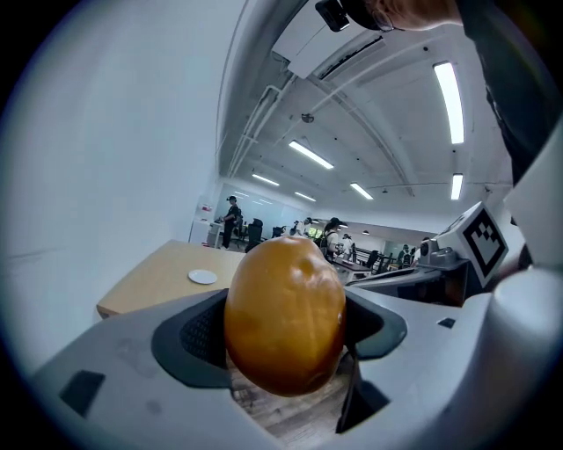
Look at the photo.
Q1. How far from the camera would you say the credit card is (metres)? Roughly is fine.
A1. Credit card not visible

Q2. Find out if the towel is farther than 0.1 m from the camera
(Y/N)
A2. No towel in this image

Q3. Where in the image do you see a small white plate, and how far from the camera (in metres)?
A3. <203, 278>, 0.6 m

